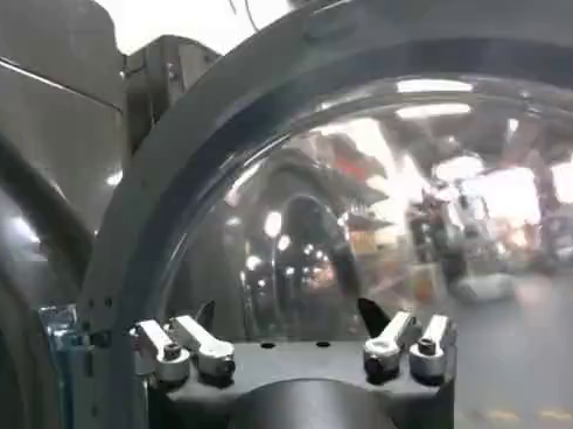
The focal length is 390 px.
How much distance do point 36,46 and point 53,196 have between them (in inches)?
6.63

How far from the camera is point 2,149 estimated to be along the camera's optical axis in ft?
1.069

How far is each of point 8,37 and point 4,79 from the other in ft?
0.156

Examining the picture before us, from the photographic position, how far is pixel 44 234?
1.110 ft

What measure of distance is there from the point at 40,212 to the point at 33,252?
37mm

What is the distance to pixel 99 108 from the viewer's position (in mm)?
448

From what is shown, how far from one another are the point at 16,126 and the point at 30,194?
68mm

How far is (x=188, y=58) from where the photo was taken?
62.4cm

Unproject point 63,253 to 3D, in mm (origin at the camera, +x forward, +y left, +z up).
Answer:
(347, 208, -36)

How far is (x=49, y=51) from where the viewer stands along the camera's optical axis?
401 millimetres

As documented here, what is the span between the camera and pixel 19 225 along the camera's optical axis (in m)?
0.323

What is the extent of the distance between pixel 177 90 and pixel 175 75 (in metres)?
0.024

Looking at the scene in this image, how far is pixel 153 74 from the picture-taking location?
57.9 centimetres

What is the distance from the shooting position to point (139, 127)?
51.2 centimetres

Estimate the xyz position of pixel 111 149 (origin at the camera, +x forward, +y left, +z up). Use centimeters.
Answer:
(45.2, 21.0, 7.8)

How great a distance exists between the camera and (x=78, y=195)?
37.9 centimetres

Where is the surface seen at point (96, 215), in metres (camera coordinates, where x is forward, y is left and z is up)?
(0.392, 0.199, -0.001)
